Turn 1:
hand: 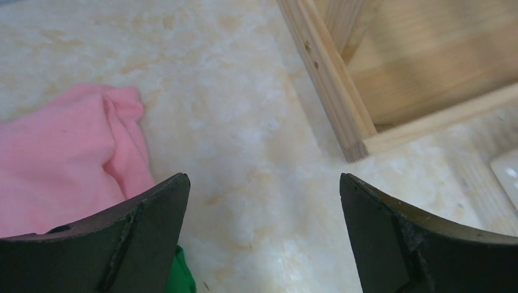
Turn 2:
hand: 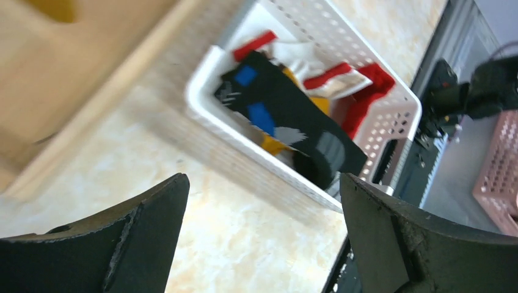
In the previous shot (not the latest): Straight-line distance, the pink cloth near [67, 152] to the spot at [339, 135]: 26.2 cm.
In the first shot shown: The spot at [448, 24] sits 32.0 cm from the camera.
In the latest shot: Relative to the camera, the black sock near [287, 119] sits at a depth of 31.4 cm.
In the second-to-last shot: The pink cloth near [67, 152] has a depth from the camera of 23.6 cm.
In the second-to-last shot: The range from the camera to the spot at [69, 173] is 23.0 cm.
